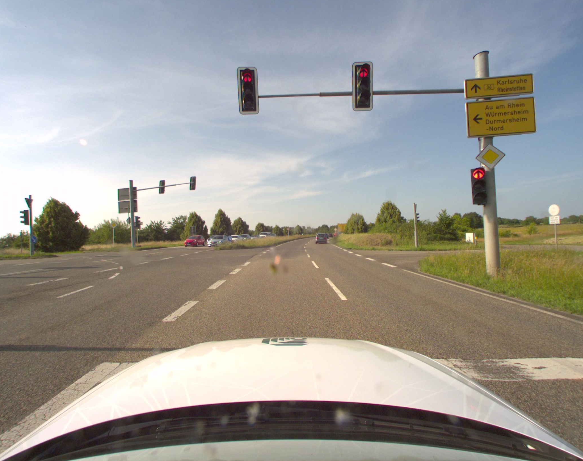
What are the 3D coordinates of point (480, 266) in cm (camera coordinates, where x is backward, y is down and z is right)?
(-938, 119, 624)

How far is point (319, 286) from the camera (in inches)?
315

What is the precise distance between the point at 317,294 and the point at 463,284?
4.71 metres

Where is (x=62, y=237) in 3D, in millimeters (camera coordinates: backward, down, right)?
(-36779, 981, -31651)

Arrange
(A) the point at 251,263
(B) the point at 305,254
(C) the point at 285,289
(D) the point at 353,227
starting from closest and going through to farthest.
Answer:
(C) the point at 285,289
(A) the point at 251,263
(B) the point at 305,254
(D) the point at 353,227

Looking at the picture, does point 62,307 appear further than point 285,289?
No

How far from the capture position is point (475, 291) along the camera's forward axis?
7.29 meters

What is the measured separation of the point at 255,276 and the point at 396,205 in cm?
3990

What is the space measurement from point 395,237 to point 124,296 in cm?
2796

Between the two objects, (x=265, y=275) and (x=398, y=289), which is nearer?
(x=398, y=289)

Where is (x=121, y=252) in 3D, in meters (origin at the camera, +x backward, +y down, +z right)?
(-25.59, 2.08, -16.23)

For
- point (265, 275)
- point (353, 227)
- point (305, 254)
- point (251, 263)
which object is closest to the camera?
point (265, 275)

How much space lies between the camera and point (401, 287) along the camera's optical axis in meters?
7.85

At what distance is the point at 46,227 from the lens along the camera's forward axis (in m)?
36.0

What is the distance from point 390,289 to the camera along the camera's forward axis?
7661 mm

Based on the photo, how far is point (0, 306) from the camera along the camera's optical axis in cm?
579

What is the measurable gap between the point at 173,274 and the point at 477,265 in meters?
10.9

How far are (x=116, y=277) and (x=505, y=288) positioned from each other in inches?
482

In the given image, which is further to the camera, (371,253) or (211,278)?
(371,253)

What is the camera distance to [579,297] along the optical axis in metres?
6.11

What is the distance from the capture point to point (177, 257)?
18.5 meters

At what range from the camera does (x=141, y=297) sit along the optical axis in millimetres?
6751

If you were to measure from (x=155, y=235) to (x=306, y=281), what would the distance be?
73891mm
